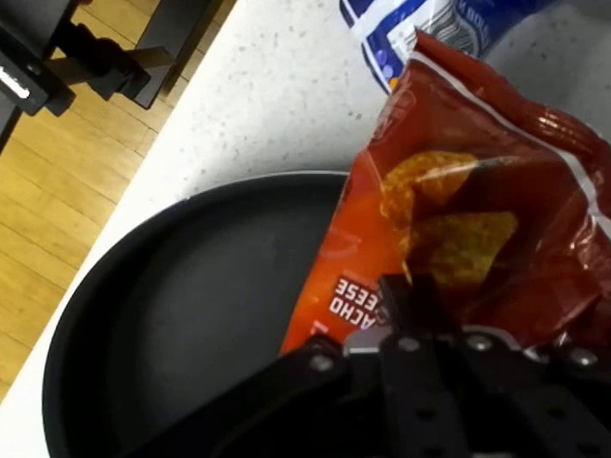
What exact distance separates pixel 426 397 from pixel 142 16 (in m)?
1.191

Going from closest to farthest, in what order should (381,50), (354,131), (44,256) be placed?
(381,50)
(354,131)
(44,256)

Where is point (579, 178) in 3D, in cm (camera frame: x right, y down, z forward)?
(6.9, -1.3, 16.2)

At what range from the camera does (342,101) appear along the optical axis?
0.316 m

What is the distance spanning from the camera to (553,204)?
16.3 centimetres

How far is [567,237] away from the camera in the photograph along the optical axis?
0.526 ft

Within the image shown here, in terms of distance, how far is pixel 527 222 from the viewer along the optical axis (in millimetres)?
164

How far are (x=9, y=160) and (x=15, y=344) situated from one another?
17.93 inches

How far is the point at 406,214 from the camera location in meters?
0.166

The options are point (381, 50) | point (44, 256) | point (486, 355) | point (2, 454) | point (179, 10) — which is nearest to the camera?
point (486, 355)

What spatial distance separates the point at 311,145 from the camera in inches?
12.74

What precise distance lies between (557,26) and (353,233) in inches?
7.38

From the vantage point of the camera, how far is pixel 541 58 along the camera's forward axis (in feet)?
0.997

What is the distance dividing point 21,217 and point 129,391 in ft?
3.674

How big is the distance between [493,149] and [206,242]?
0.642 ft

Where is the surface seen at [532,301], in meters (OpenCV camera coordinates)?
(0.057, 0.018, 0.159)

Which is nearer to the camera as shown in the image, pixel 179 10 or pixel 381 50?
pixel 381 50

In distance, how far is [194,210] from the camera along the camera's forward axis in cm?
29.7

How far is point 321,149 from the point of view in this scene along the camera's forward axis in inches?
12.75

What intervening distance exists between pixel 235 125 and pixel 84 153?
41.50 inches

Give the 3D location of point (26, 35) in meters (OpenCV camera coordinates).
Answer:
(-0.157, -0.109, 0.357)

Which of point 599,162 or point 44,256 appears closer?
point 599,162
